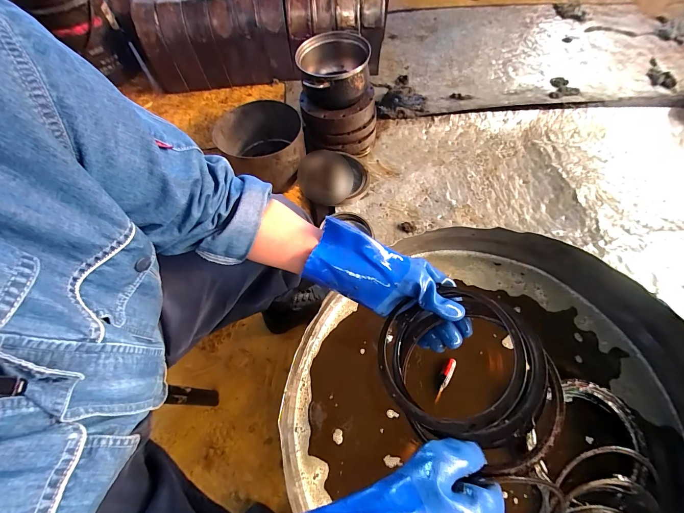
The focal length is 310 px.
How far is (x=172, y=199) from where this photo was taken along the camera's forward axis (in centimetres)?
28.6

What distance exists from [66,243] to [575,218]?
117.5 centimetres

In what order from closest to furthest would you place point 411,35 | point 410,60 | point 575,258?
1. point 575,258
2. point 410,60
3. point 411,35

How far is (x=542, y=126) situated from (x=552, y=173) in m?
0.208

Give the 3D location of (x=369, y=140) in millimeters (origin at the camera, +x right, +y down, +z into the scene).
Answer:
(93, -386, 1023)

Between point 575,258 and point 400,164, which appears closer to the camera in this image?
point 575,258

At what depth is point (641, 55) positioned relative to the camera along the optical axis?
4.762ft

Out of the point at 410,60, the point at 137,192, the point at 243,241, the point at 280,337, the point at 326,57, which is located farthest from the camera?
the point at 410,60

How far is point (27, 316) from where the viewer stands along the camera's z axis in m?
0.198

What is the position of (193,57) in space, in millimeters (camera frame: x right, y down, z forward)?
(-603, -803, 1242)

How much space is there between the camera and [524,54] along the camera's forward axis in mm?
1404

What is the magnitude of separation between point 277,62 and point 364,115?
555mm

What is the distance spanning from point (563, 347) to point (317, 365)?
0.454m

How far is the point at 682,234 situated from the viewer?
93.8 centimetres

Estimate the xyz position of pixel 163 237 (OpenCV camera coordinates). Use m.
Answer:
(-0.193, -0.020, 0.332)

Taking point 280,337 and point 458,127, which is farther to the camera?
point 458,127

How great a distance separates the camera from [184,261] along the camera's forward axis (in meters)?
0.418

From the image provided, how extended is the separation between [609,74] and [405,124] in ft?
3.342

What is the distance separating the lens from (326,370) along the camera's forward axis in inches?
25.92

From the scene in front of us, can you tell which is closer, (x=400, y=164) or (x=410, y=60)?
(x=400, y=164)

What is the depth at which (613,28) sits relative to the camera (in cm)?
155.7

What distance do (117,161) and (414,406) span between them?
1.196 ft

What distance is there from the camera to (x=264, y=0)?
1156 millimetres
